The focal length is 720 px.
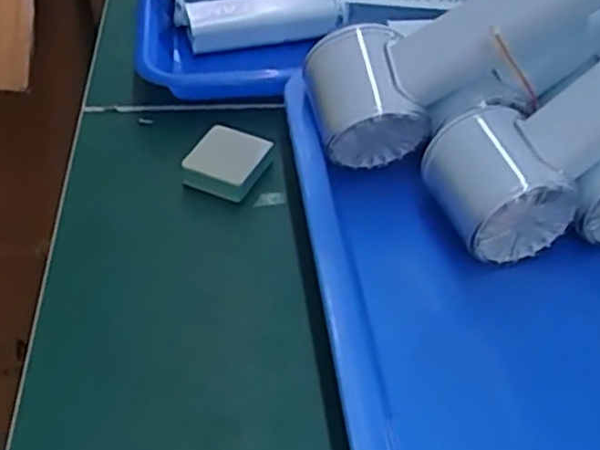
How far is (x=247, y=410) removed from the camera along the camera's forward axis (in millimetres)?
304

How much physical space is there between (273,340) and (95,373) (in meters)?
0.082

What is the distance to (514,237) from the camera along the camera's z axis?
34.9cm

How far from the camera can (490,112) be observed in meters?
0.352

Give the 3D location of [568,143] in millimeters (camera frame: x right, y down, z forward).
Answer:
(122, -37, 330)

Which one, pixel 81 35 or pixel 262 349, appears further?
pixel 81 35

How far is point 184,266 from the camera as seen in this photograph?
376 millimetres

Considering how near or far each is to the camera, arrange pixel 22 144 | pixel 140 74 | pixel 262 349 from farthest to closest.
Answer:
pixel 22 144
pixel 140 74
pixel 262 349

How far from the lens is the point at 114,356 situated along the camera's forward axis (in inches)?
13.04

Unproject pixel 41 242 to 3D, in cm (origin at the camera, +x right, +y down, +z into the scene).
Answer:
(-26.4, 1.8, 72.2)

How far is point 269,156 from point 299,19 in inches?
4.72

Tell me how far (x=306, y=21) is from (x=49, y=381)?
28.4 centimetres

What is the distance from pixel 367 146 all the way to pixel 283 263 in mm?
80

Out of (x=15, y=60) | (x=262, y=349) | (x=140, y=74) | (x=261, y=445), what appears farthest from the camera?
(x=15, y=60)

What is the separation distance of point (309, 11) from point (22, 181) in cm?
37.5

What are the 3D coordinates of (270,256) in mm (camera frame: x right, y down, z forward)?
(-15, 16, 369)

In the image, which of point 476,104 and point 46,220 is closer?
point 476,104

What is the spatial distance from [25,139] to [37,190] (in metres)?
0.055

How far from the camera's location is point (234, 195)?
1.268ft

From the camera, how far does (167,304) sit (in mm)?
356

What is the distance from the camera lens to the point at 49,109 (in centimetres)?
65.7

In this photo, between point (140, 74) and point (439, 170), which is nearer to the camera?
point (439, 170)

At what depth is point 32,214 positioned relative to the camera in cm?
71.4
